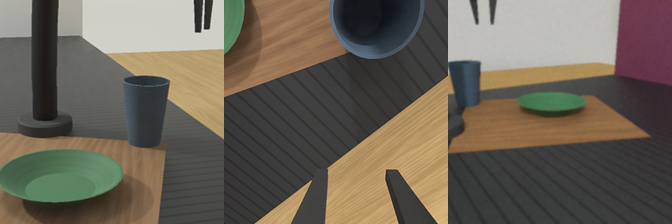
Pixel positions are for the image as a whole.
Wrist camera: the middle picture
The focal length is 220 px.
Q: What left-right shift would put the TCP in line with the cup (centimeters)? No need to be exact.
A: Right by 3 cm.
Q: i need the depth for the cup
Answer in centimeters. No need to be exact.
A: 26 cm.
